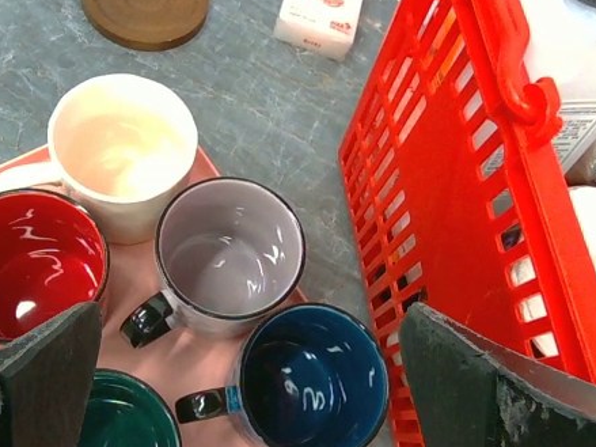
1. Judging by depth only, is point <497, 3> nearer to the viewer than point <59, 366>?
no
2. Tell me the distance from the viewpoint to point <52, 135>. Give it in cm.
30.2
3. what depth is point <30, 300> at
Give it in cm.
33.9
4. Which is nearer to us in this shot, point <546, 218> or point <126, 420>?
point <546, 218>
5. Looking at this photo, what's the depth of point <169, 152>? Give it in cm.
35.9
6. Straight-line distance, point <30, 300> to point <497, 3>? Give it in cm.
31.4
